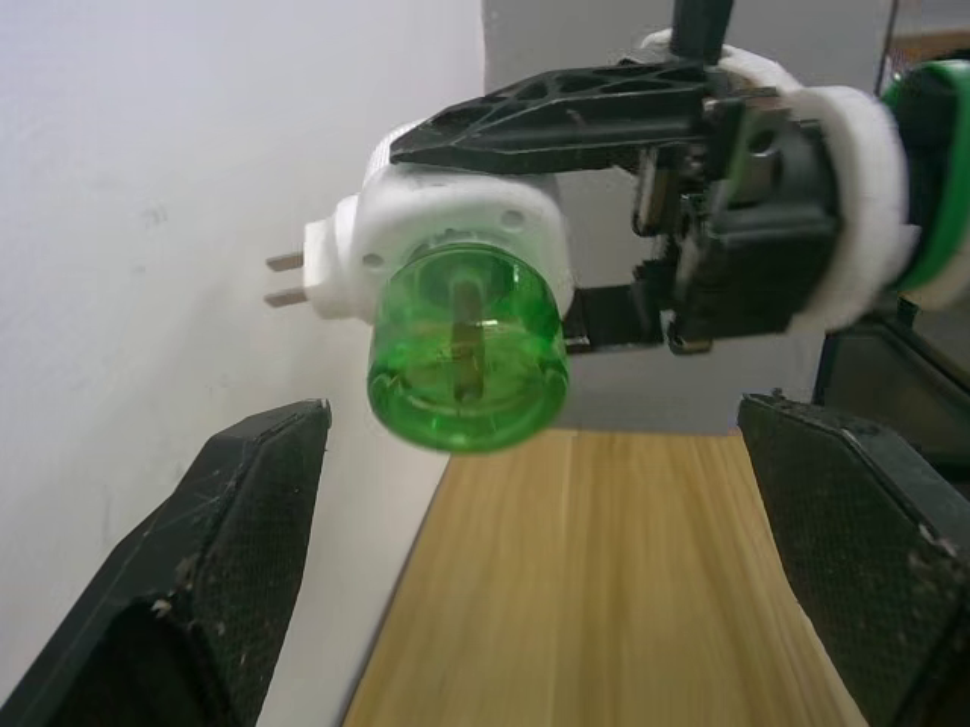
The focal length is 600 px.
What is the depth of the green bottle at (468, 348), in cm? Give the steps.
True span ≈ 4.2 cm
Edges: (468, 244), (468, 452)
Apparent span = 452 - 244 = 208 px
Distance from the camera = focal length · true span / apparent span = 600 · 4.2 / 208 = 12.1 cm
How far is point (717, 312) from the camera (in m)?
0.145
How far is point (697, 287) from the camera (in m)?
0.141
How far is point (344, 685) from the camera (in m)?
0.307
